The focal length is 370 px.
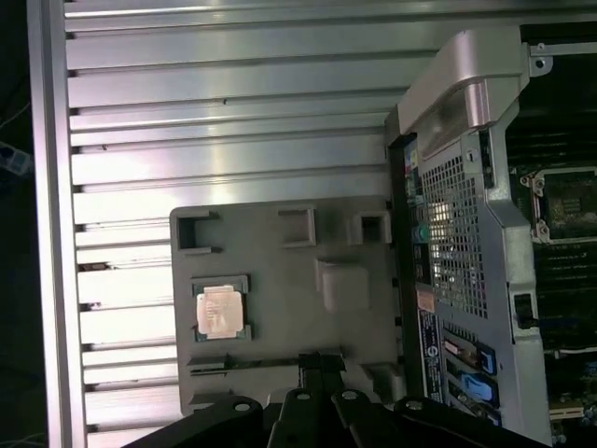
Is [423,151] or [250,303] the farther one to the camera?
[250,303]

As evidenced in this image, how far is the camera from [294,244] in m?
0.331

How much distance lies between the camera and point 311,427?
0.092 m

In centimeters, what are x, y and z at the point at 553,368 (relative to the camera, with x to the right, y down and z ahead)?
(25.1, 13.7, 35.8)

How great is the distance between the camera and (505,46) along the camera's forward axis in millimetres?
214

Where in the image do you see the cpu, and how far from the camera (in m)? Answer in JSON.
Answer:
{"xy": [219, 311], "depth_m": 0.348}

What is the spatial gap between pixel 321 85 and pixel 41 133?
0.287 meters

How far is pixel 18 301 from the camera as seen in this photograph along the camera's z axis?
1.115m

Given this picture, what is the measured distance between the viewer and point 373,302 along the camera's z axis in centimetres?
36.9

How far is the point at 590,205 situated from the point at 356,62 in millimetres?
277

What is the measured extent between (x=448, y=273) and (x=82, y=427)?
0.373 m

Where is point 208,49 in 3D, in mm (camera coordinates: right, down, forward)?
(-93, -184, 378)

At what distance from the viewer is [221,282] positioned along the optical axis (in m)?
0.352

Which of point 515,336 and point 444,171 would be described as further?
point 444,171

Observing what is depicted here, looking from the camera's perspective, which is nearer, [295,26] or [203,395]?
[203,395]

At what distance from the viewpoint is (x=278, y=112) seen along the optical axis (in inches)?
14.91

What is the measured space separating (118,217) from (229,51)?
0.204 m

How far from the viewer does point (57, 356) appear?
1.178 feet
